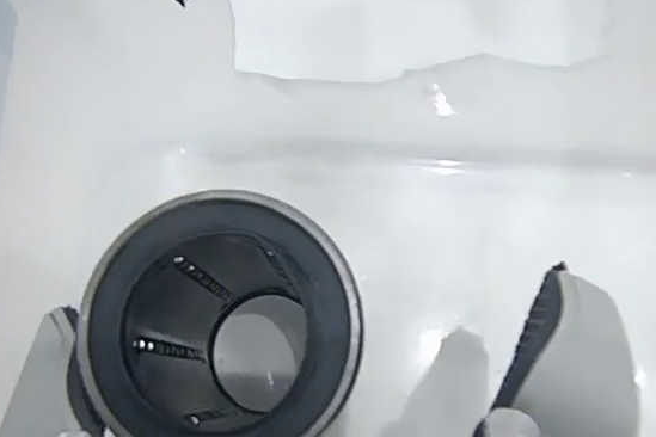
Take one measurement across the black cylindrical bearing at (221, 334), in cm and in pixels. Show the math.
True size: about 5.0 cm
Edges: (78, 334), (361, 334)
Size in the image = 361 - 78 = 283 px
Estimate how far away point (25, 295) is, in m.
0.18
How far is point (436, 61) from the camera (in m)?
0.13
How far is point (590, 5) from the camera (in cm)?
10.5
